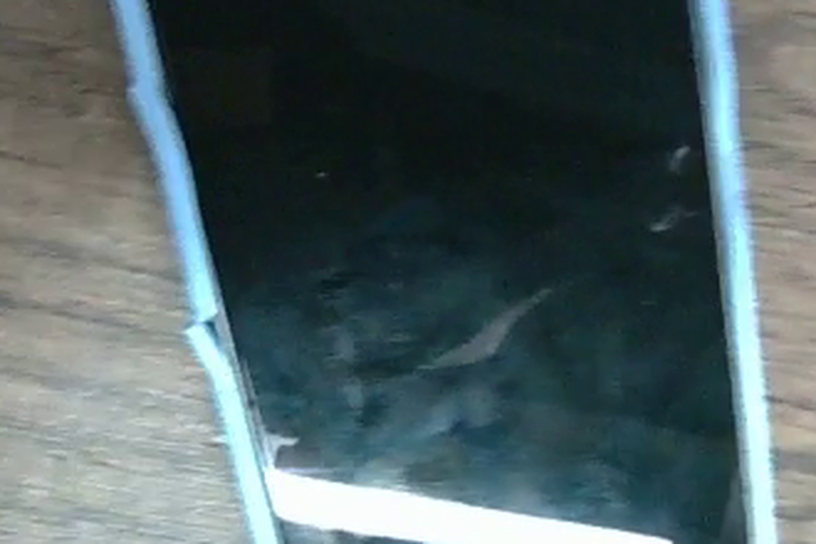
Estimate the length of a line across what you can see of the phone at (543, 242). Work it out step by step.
Real size: about 7.9 cm
Edges: (190, 293), (745, 214)
Size in pixels = sqrt((745 - 190)^2 + (293 - 214)^2) = 561 px
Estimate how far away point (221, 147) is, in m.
0.124
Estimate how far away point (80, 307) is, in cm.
13.1
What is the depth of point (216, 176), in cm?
12.5
